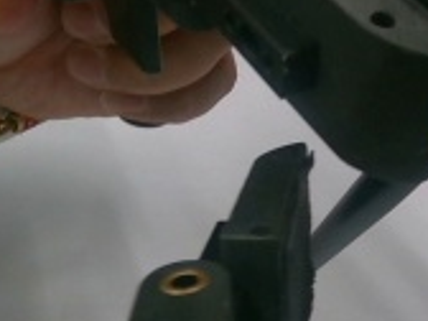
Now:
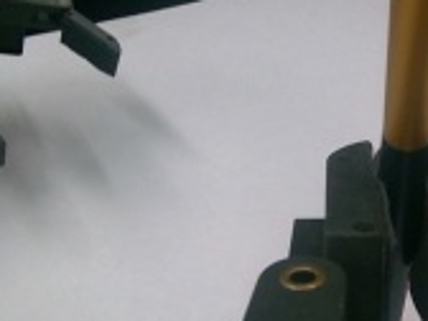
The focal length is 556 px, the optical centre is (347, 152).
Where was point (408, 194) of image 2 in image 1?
on the gripper
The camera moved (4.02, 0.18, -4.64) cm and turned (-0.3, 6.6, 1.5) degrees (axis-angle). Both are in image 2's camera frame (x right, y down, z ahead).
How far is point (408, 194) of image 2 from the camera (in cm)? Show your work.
Match in image 1: it moves with the camera, so can't triangulate
Depth by eye: about 8.5 cm
